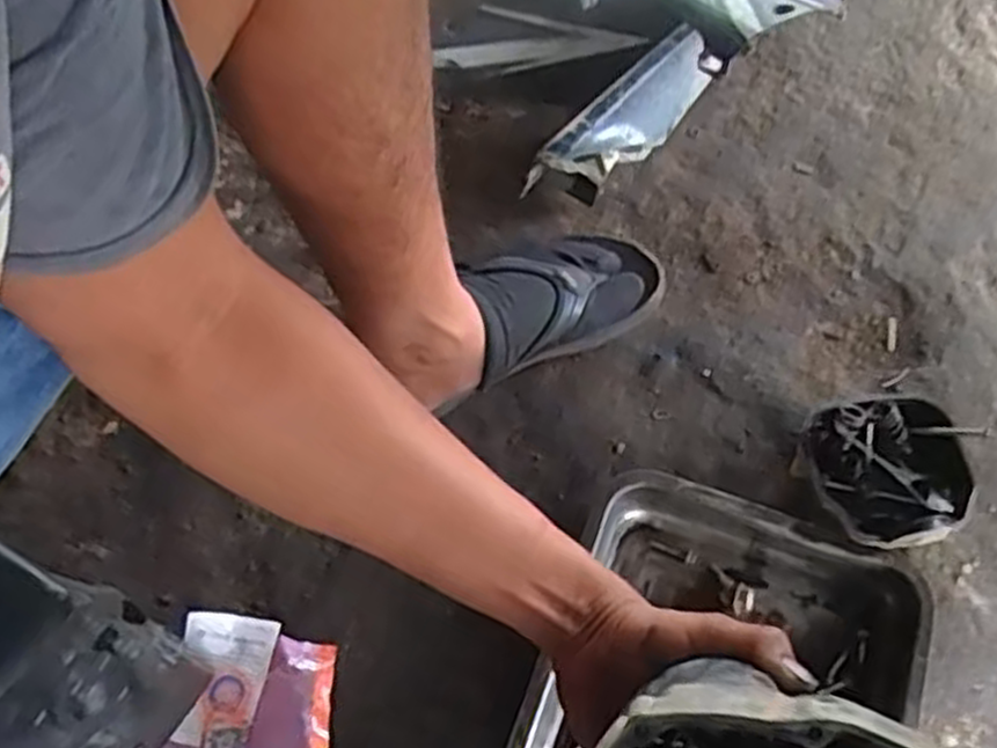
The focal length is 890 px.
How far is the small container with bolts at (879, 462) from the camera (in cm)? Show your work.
Edge pixels: (807, 472), (971, 472)
True size ≈ 13.1 cm
Apparent size = 971 - 807 = 164 px
Depth = focal length × true size / apparent size = 890 × 13.1 / 164 = 71.1 cm
